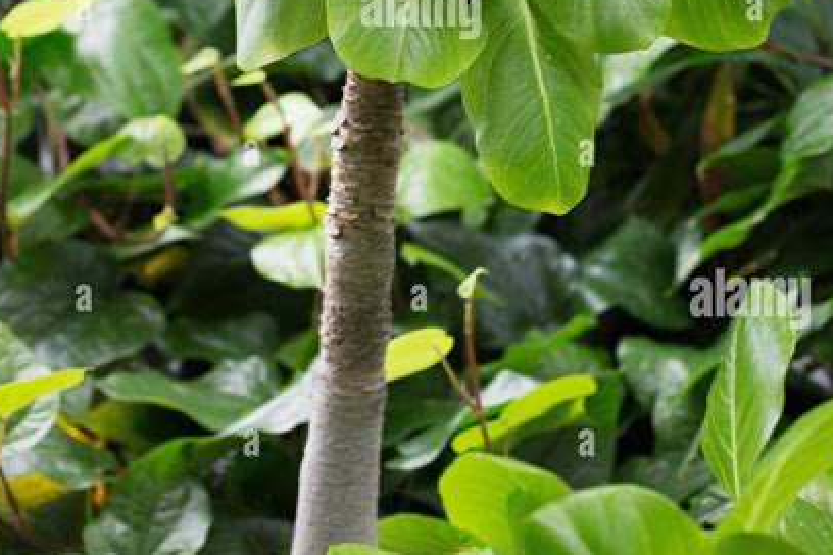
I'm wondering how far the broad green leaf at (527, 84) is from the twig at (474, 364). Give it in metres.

0.51 metres

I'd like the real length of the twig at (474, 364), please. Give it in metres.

0.15 metres

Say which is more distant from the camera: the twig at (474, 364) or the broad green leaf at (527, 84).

the twig

